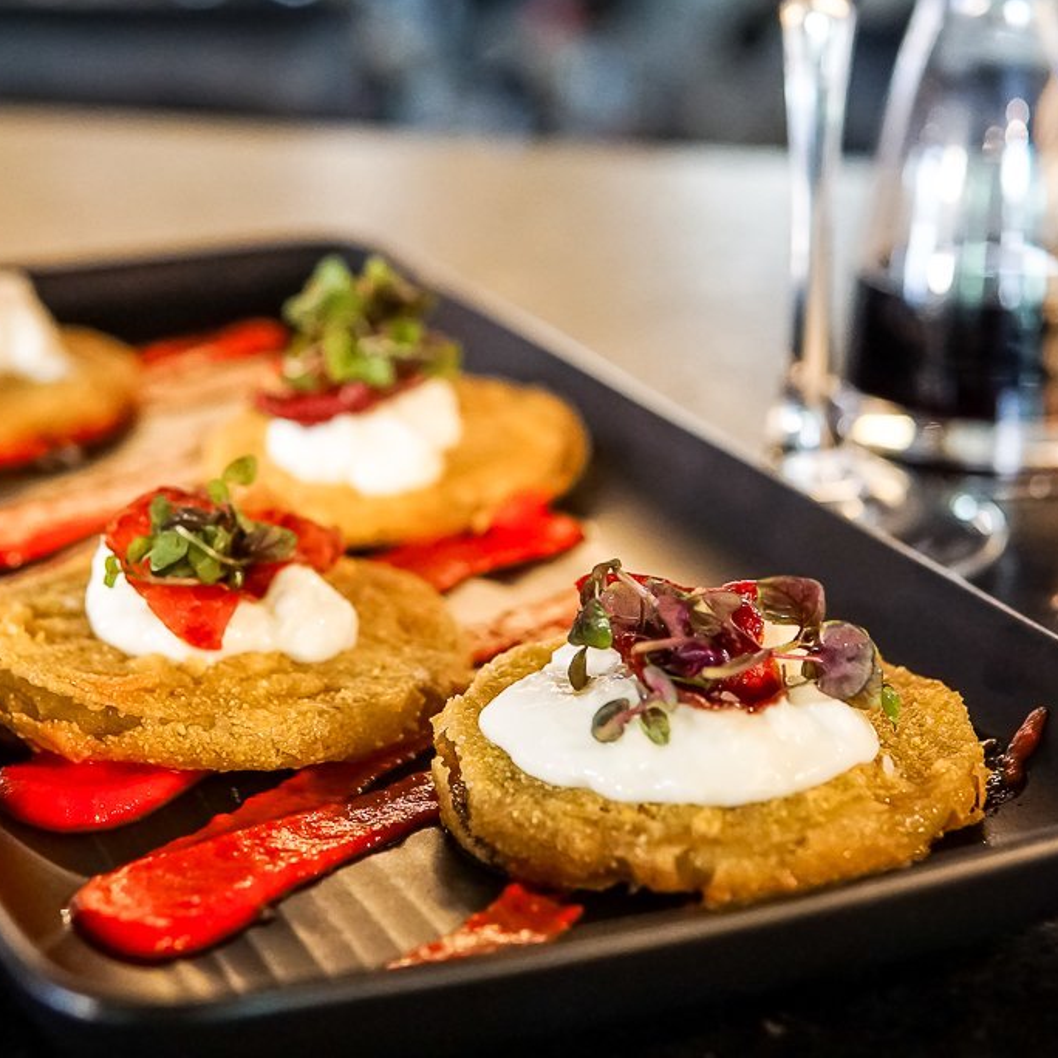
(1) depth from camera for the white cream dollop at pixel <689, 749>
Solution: The depth is 404 mm.
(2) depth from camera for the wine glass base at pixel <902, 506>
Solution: The depth is 560 mm.
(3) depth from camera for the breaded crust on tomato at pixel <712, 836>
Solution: The depth is 394 mm.
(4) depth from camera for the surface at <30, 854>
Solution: The depth is 416 mm.
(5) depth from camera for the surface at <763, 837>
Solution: The depth is 394 mm.
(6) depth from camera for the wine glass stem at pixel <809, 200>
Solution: The depth is 556 mm.
